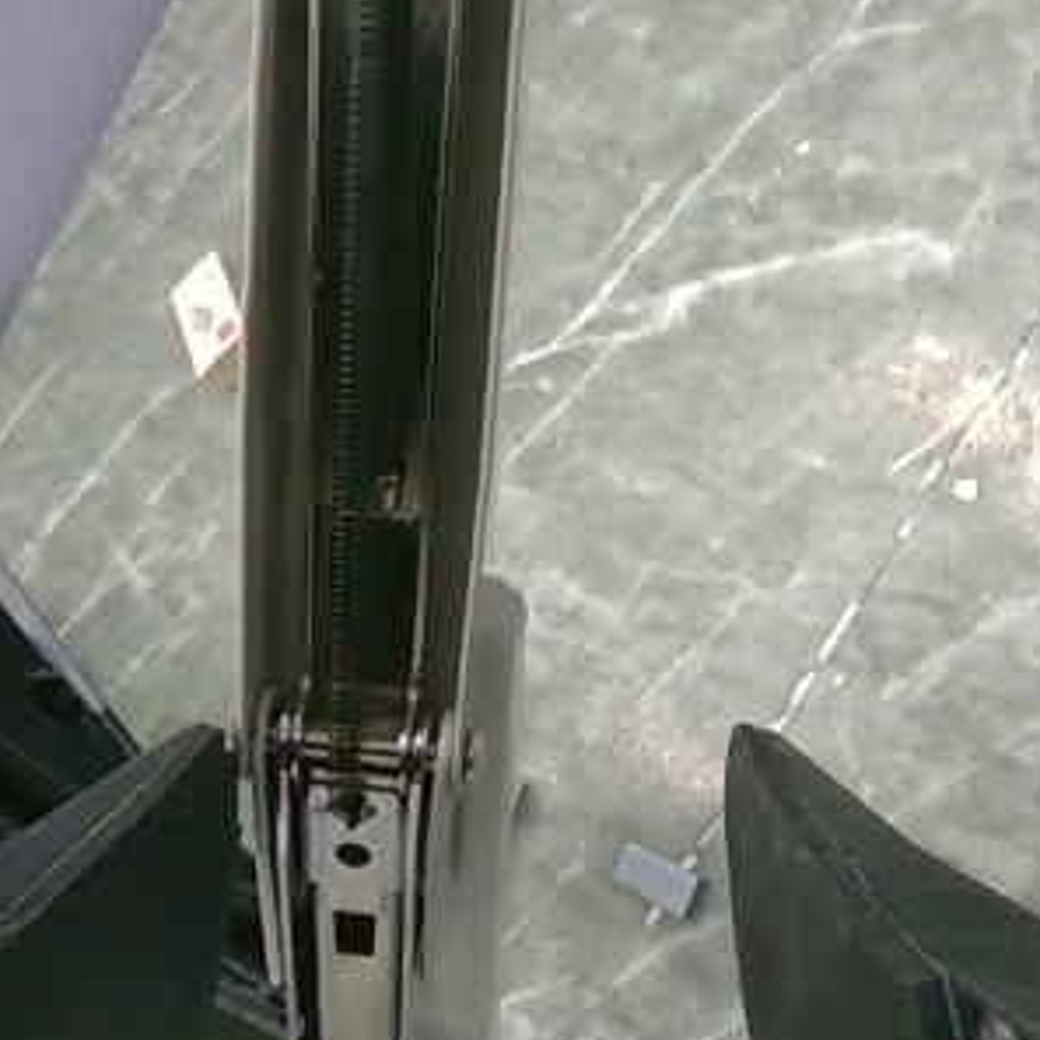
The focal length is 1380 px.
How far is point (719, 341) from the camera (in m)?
0.430
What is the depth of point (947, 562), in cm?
36.7
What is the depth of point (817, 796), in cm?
11.7
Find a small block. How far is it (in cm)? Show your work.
Position in the image: (677, 887)
Opposite edges: (618, 861), (700, 902)
Span in pixels = √((700 - 618)² + (902 - 861)²) = 92 px
True span ≈ 2.8 cm
Depth = focal length · true span / span in pixels = 1380 · 2.8 / 92 = 42.0 cm
